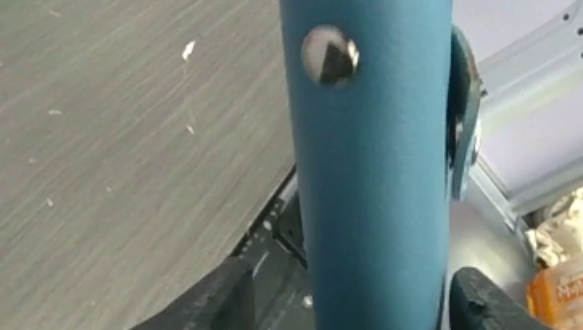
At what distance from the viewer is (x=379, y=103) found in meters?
0.09

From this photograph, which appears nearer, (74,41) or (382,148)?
(382,148)

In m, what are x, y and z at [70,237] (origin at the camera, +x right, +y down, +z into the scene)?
(-0.155, 0.052, 0.508)

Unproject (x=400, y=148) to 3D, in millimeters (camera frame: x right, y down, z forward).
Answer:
(14, -2, 90)

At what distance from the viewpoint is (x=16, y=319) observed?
45.7cm

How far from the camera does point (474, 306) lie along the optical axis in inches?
4.29

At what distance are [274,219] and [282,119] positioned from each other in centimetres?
12.5

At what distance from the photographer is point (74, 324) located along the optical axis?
1.577ft

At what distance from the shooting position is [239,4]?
77.0 cm

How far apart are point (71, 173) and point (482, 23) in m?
0.56

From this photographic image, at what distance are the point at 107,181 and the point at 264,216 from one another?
0.16 meters

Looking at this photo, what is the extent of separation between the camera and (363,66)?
0.08m

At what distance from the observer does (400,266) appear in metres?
0.10

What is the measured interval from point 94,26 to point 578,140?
2.081 feet

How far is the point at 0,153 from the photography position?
0.50 meters

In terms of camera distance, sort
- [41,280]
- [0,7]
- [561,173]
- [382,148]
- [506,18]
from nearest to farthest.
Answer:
[382,148], [41,280], [0,7], [506,18], [561,173]

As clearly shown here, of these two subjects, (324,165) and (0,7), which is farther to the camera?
(0,7)

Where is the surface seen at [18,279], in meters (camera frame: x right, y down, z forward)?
(-0.176, 0.075, 0.470)

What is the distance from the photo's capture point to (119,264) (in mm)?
525

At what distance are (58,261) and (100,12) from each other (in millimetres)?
241

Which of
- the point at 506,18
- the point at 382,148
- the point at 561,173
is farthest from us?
the point at 561,173

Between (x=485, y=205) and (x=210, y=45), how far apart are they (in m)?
0.45

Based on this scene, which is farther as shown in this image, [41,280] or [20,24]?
[20,24]
